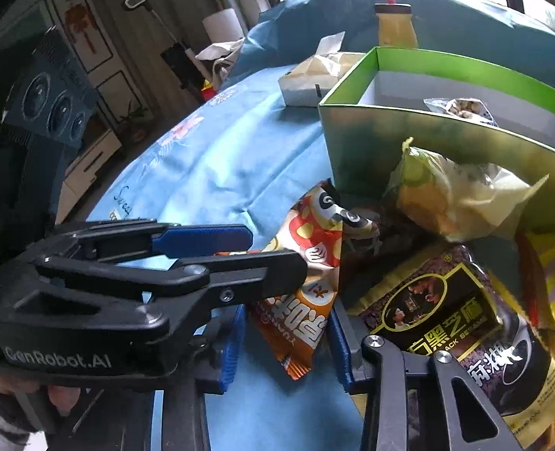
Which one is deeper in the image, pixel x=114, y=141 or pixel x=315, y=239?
pixel x=114, y=141

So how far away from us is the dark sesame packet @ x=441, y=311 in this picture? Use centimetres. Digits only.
8

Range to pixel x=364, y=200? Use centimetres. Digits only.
16

